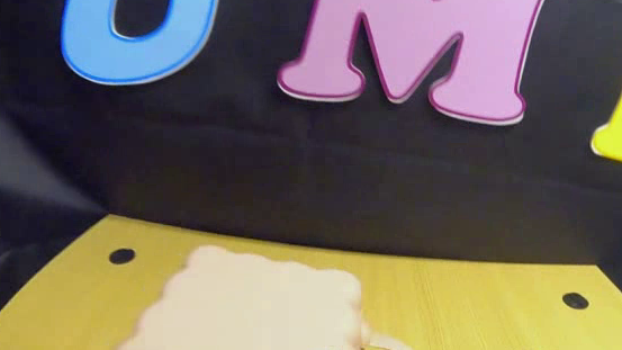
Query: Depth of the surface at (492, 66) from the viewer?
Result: approx. 42.7 cm
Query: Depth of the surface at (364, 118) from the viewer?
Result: approx. 50.3 cm
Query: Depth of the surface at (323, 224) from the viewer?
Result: approx. 62.3 cm
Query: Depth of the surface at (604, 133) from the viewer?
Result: approx. 43.7 cm
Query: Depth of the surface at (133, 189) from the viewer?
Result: approx. 64.8 cm
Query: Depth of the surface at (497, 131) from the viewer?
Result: approx. 47.7 cm
